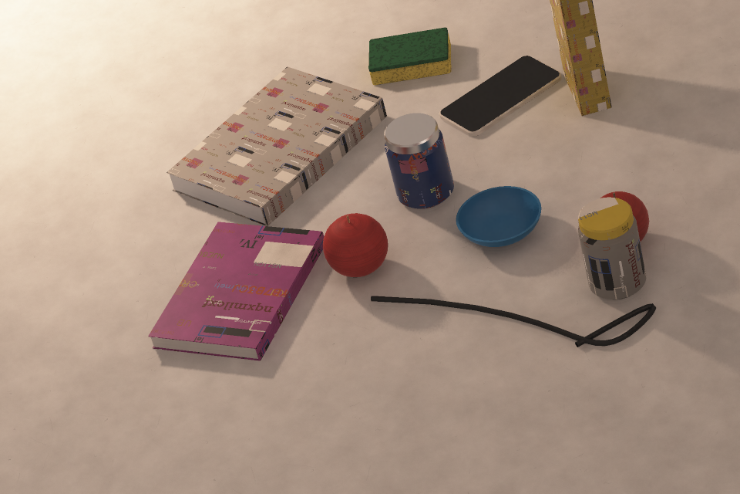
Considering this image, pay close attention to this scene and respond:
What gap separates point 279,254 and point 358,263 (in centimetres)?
12.4

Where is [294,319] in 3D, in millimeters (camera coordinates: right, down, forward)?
(-92, 87, 3022)

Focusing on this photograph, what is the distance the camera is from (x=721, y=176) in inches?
120.50

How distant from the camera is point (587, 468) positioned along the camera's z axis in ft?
8.954

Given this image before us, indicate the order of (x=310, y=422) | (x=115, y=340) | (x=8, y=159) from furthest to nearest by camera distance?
(x=8, y=159), (x=115, y=340), (x=310, y=422)

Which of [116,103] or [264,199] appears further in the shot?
[116,103]

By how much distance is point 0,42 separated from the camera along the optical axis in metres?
3.628

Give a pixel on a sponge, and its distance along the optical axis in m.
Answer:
[409,56], 3.339 m

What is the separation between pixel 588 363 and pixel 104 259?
68.5cm

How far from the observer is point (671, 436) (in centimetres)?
274.0

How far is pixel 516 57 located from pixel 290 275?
0.499 m

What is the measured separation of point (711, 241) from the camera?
297.2cm

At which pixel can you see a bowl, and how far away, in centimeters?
(499, 216), 308.4 centimeters

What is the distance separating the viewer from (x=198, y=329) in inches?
118.53

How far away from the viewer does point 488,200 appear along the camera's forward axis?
3092 mm

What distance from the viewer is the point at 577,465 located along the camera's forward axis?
2.736m

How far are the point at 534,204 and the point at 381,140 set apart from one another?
285 millimetres

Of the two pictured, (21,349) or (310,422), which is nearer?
(310,422)

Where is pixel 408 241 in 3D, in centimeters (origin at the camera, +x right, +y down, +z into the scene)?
(4.8, -0.6, 308.8)
